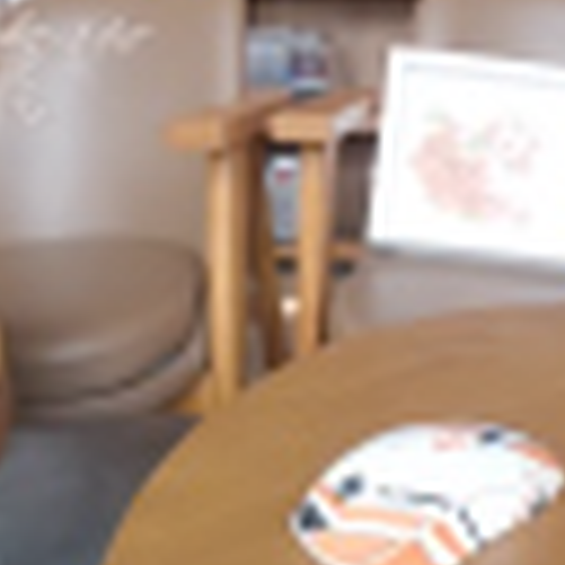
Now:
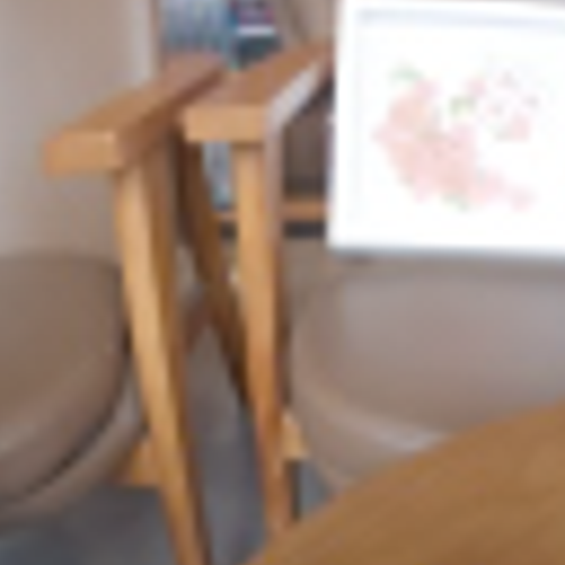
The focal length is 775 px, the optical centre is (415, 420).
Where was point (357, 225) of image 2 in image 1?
[389, 227]
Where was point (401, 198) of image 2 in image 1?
[426, 210]
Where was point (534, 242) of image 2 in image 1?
[529, 251]
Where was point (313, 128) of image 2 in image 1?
[355, 178]
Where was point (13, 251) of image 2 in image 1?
[102, 231]
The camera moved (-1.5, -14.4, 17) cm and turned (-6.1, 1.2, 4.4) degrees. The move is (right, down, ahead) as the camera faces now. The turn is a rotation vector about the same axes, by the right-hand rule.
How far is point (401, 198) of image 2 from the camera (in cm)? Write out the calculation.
Same point in image 1: (426, 210)
Lens distortion: too large to triangulate
Estimated depth ~ 74.8 cm
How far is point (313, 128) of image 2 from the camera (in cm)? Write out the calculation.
Same point in image 1: (355, 178)
Lens distortion: too large to triangulate
Estimated depth ~ 176.2 cm
